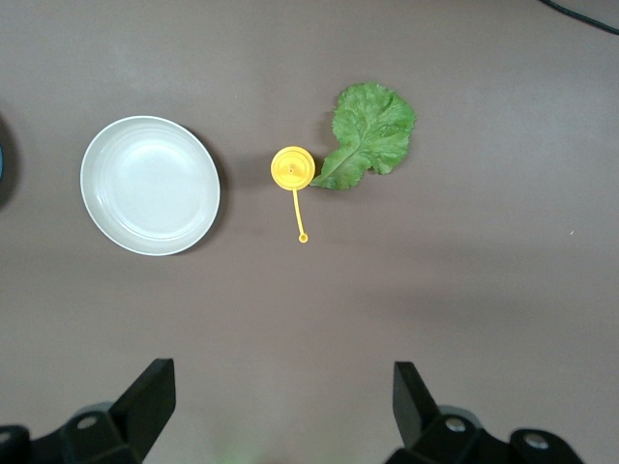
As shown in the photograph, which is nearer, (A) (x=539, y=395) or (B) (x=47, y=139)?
(B) (x=47, y=139)

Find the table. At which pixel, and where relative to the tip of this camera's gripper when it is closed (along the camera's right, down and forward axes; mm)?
(281, 387), offset (-39, 197, 461)

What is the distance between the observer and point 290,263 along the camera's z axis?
575 millimetres

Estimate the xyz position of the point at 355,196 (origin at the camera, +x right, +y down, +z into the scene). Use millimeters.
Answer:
(64, -54, 552)

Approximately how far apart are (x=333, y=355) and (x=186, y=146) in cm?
39.4

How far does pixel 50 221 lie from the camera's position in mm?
565

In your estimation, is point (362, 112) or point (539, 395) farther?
point (539, 395)

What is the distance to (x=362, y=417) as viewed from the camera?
635 millimetres

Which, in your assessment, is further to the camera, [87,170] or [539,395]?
[539,395]

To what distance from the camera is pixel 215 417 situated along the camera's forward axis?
64.0cm

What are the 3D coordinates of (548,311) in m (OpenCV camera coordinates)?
(0.375, 0.124, 0.587)

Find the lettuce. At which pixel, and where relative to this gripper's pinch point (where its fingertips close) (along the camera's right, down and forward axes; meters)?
(373, 130), offset (0.096, -0.202, 0.354)

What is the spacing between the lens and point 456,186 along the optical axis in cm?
54.5

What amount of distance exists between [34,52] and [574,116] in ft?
2.479

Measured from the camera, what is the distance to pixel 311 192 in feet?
1.807

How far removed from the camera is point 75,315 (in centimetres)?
60.0

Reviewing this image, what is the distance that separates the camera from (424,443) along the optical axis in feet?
0.317

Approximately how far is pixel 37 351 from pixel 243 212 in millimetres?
424

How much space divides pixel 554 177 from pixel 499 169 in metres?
0.082
